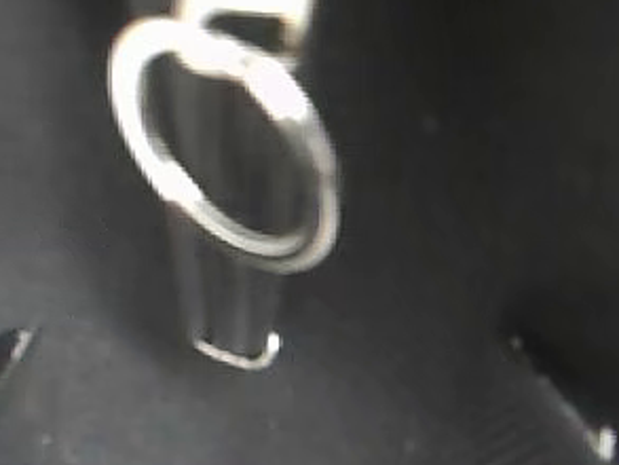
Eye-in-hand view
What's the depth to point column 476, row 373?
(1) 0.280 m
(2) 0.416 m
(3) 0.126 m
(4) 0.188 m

(3) 0.126 m

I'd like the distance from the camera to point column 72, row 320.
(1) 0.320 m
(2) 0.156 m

(2) 0.156 m

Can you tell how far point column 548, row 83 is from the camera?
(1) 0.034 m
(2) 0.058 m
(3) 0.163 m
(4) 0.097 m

(4) 0.097 m

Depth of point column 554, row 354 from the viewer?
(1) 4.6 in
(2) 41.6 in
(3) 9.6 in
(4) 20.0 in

(1) 4.6 in

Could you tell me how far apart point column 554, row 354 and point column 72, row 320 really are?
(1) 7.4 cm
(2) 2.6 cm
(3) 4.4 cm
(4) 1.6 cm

(1) 7.4 cm

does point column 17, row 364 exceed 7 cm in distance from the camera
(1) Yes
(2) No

(1) Yes

